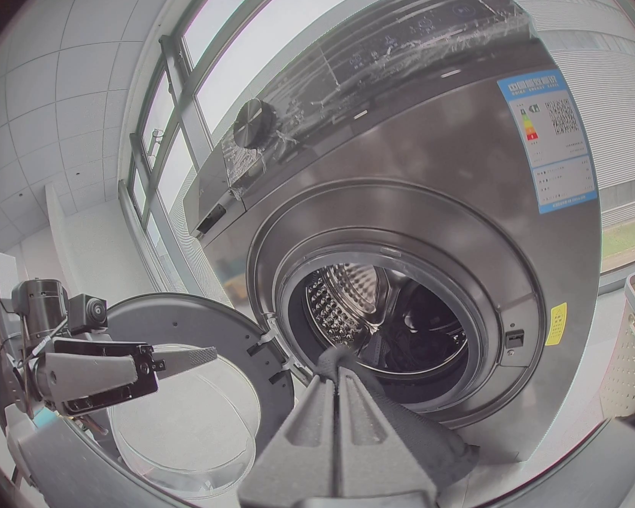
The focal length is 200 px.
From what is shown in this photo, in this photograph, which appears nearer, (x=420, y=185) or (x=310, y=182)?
(x=420, y=185)

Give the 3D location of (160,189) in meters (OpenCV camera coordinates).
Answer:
(-1.920, -0.802, 2.020)

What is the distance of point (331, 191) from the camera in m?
0.199

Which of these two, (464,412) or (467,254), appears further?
(464,412)

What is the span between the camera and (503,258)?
13.4 cm

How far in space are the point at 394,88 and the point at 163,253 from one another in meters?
3.550

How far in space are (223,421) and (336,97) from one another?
1.566 ft

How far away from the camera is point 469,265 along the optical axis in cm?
15.7

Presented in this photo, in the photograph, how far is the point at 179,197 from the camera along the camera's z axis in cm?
175.4

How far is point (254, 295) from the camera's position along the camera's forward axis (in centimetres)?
36.1

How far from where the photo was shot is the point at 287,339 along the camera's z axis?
36.2cm

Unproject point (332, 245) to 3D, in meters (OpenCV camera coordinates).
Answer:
(0.018, -0.009, 0.230)

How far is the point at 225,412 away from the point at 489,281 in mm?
429

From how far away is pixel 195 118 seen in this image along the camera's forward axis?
117.6 centimetres

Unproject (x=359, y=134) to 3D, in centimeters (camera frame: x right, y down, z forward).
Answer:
(3.6, -10.7, 15.9)

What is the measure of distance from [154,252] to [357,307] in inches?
145.39

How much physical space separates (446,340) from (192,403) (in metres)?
0.479

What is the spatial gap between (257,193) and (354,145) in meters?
0.139

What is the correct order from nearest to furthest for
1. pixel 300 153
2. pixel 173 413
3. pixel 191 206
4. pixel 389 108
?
1. pixel 389 108
2. pixel 300 153
3. pixel 173 413
4. pixel 191 206

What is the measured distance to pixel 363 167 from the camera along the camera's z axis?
17.1 centimetres

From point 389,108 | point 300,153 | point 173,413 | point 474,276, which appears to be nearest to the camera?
point 389,108

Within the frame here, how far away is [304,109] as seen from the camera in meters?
0.169
